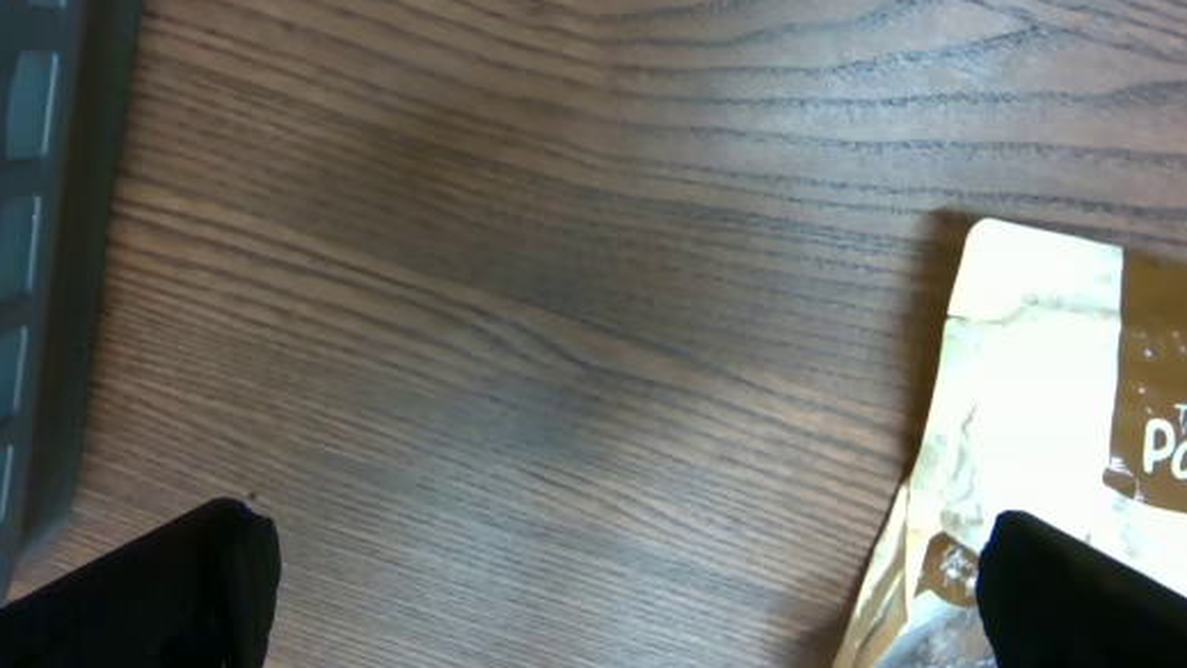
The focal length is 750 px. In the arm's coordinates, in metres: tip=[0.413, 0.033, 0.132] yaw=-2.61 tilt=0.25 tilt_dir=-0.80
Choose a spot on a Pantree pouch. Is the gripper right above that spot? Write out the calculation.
Pantree pouch: at (1133, 417)
Where the gripper would land: (645, 294)
Gap right in the picture ≈ 0.128 m
Gap up in the picture ≈ -0.019 m
Picture right, in the arm's axes = (cos(yaw), sin(yaw)) = (cos(-2.61), sin(-2.61)) = (-0.862, -0.507)
Picture up, in the arm's axes = (-sin(yaw), cos(yaw)) = (0.507, -0.862)
Move = gap right · picture right + gap up · picture up = 0.128 · (-0.862, -0.507) + (-0.019) · (0.507, -0.862) = (-0.120, -0.049) m
Target = tip + move = (0.413, 0.033) + (-0.120, -0.049) = (0.293, -0.016) m
Length of the move = √((-0.120)² + (-0.049)²) = 0.130 m
Lined up (within 0.02 m)? 0.130 ≥ 0.02, so no
